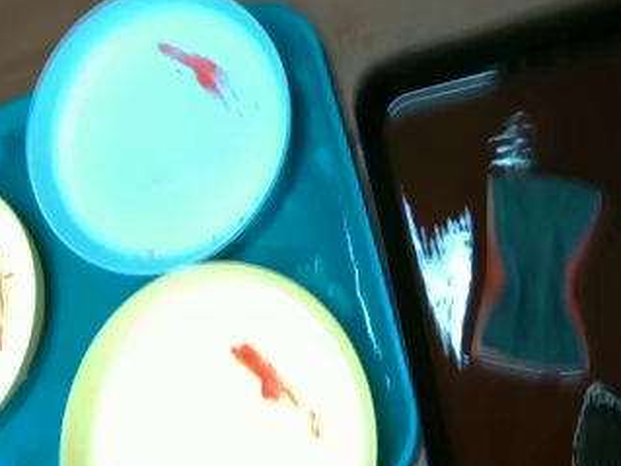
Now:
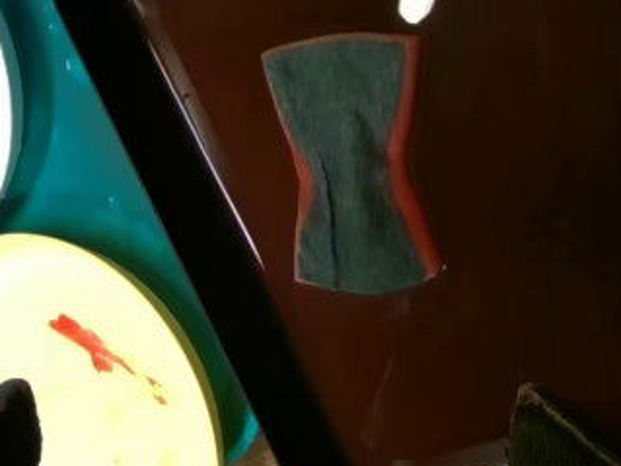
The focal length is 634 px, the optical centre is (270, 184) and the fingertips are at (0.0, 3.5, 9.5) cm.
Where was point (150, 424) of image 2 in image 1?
[301, 453]
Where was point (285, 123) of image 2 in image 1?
[493, 229]
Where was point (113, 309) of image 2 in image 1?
[299, 345]
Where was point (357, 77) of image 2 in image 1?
[564, 207]
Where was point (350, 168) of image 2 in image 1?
[545, 269]
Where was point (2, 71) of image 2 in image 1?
[272, 145]
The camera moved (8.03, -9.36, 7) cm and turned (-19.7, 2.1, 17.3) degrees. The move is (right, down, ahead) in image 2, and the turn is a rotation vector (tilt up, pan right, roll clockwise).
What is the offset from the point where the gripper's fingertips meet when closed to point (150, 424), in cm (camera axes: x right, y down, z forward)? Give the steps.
Match in image 1: (301, 453)
Lens distortion: small
With the camera's turn undone = (301, 453) rotated by (19.7, -2.1, -17.3) degrees = (318, 207)
Parallax in y = 207 - 424 = -217 px
Pixels from centre = 207 - 184 = 23 px
Depth = (focal length * move down - pixels from centre * move ahead) / parallax = (634 * (-9.36) - 23 * 7) / (-217) = (-5934.24 - 161) / (-217) = -6095.24 / (-217) = 28.1 cm
Right of the camera = (x - centre x) * depth / focal length = (150 - 270) * 28.1 / 634 = -5.3 cm
Down from the camera = (y - centre y) * depth / focal length = (424 - 184) * 28.1 / 634 = 10.6 cm
From the fingertips = (right, down, depth) - fingertips = (-5.3, 10.6, 28.1) - (0.0, 3.5, 9.5) = (-5.3, 7.1, 18.6) cm
Between the fingers? no
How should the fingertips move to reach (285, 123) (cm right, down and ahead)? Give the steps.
Match in image 1: (493, 229)
Lens distortion: small
With the camera's turn undone = (493, 229) rotated by (19.7, -2.1, -17.3) degrees = (448, -59)
Parallax in y = -59 - 123 = -182 px
Pixels from centre = -59 - 184 = -243 px
Depth = (focal length * move down - pixels from centre * move ahead) / parallax = (634 * (-9.36) - (-243) * 7) / (-182) = (-5934.24 - (-1701)) / (-182) = -4233.24 / (-182) = 23.3 cm
Right of the camera = (x - centre x) * depth / focal length = (285 - 270) * 23.3 / 634 = 0.6 cm
Down from the camera = (y - centre y) * depth / focal length = (123 - 184) * 23.3 / 634 = -2.2 cm
From the fingertips = (right, down, depth) - fingertips = (0.6, -2.2, 23.3) - (0.0, 3.5, 9.5) = (0.6, -5.7, 13.8) cm
Between the fingers? no
